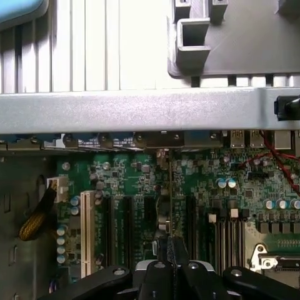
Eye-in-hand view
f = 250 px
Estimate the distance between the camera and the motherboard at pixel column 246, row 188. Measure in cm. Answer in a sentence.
The distance from the camera to the motherboard at pixel column 246, row 188 is 24.1 centimeters.

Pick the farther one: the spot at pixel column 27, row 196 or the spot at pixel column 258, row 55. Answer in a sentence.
Between the spot at pixel column 27, row 196 and the spot at pixel column 258, row 55, the more distant from the lens is the spot at pixel column 258, row 55.

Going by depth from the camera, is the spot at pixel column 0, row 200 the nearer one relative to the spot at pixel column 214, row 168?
Yep

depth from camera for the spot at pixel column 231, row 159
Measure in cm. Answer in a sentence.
Measured from the camera, the spot at pixel column 231, row 159 is 24.2 centimeters away.

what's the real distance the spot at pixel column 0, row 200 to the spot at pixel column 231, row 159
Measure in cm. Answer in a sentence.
The Euclidean distance from the spot at pixel column 0, row 200 to the spot at pixel column 231, row 159 measures 20.2 centimeters.

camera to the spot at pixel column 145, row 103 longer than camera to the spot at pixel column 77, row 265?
Nope

